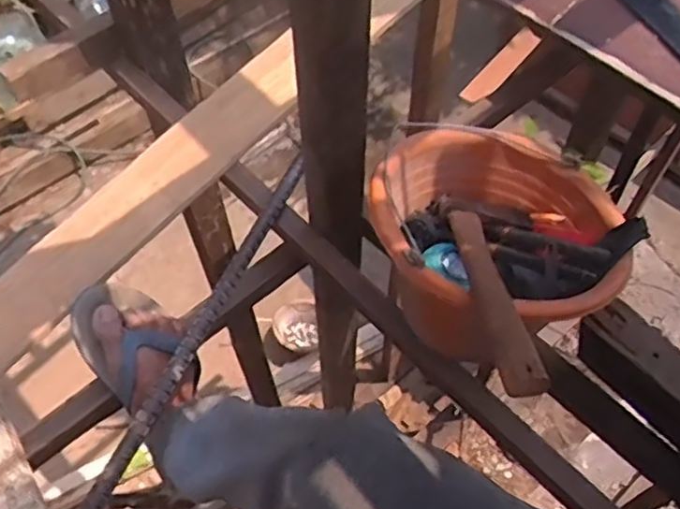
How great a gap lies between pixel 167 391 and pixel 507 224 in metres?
0.402

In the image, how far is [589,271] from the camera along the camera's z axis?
2.104ft

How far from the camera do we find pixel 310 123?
2.319ft

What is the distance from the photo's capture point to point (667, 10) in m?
0.896

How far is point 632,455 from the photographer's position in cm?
69.1

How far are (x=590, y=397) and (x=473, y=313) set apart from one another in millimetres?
246

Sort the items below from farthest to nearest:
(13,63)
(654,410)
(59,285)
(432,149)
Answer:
(13,63)
(59,285)
(432,149)
(654,410)

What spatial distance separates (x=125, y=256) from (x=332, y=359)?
0.416 metres

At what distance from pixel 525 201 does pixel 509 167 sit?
42 mm

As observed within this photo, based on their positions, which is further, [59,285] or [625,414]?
[59,285]

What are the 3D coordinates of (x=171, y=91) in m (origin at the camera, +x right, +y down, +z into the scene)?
(-0.243, -0.236, 1.056)

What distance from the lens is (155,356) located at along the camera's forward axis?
0.775m

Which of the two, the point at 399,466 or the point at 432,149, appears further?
the point at 432,149

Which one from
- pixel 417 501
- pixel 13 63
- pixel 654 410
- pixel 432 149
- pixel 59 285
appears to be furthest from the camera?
pixel 13 63

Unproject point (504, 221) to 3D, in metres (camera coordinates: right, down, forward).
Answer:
(0.178, -0.035, 0.731)

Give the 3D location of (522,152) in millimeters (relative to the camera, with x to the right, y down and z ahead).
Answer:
(197, -109, 736)

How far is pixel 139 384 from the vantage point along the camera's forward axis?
2.511 feet

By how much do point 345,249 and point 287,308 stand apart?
6.796 ft

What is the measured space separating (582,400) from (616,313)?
0.118 metres

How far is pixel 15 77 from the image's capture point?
927 millimetres

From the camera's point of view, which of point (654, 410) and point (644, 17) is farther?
point (644, 17)

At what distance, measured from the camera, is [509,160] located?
74.8 centimetres

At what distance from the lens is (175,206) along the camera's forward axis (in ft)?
2.820
